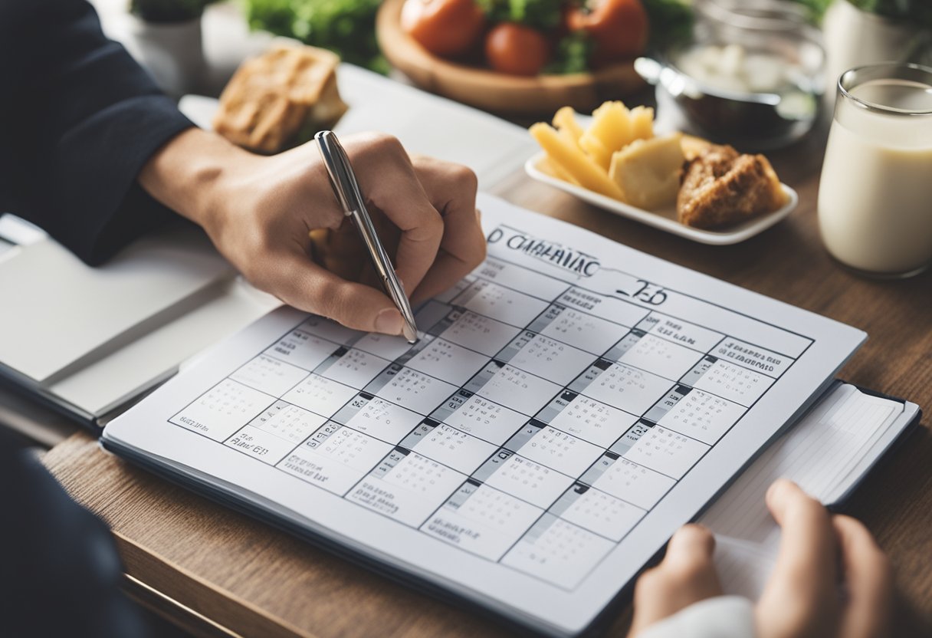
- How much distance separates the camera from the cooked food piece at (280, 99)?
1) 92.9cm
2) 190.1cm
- 1
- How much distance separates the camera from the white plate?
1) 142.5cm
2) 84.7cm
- 2
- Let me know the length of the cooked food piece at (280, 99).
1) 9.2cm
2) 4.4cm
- 1
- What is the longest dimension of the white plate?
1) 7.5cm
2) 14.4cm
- 2
